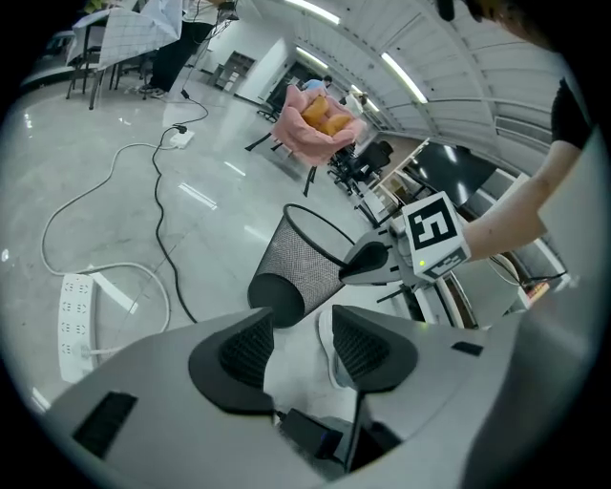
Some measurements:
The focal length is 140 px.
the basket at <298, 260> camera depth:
24.8 centimetres
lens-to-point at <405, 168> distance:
188.0 centimetres
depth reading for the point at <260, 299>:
30.5 centimetres
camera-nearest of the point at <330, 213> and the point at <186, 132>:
the point at <186, 132>
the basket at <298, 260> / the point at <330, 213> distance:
114.1 centimetres
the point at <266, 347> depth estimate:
7.7 centimetres
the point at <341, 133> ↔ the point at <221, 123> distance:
112.7 centimetres
